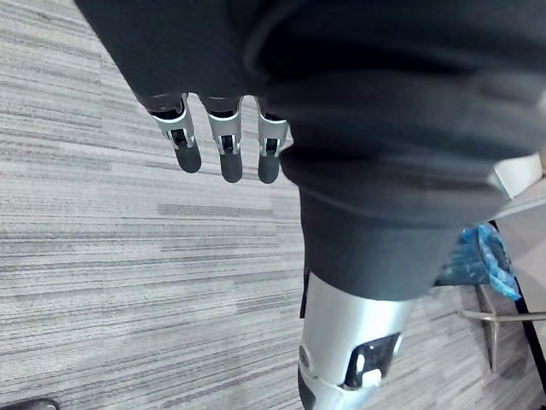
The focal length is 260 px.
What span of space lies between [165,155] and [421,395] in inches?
42.29

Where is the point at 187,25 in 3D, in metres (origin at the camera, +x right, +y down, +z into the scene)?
(-0.018, -0.038, 0.052)

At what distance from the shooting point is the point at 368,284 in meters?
0.064

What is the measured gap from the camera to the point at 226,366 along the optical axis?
572mm

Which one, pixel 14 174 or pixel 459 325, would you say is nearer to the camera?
pixel 14 174

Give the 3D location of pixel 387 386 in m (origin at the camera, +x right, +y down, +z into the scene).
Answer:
(0.336, 0.531, 0.788)

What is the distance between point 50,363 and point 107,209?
0.280 m

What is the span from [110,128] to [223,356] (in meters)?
0.559

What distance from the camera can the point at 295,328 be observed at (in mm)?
688

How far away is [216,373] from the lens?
0.558 meters

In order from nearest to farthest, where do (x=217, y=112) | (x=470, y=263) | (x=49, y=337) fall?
(x=217, y=112) < (x=49, y=337) < (x=470, y=263)

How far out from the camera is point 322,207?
0.209 ft

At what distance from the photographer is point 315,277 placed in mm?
74

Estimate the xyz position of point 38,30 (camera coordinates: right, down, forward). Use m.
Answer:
(-0.505, -0.386, 0.533)

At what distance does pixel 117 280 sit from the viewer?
50.9cm

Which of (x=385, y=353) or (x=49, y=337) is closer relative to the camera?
(x=385, y=353)

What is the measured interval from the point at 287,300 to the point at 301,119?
69.1 cm

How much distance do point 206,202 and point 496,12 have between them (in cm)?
64.9

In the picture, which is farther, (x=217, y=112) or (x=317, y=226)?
(x=217, y=112)

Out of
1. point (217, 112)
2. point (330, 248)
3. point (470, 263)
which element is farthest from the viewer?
point (470, 263)

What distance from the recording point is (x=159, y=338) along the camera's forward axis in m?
0.522

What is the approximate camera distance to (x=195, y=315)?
1.863 ft

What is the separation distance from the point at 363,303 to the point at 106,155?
631 mm
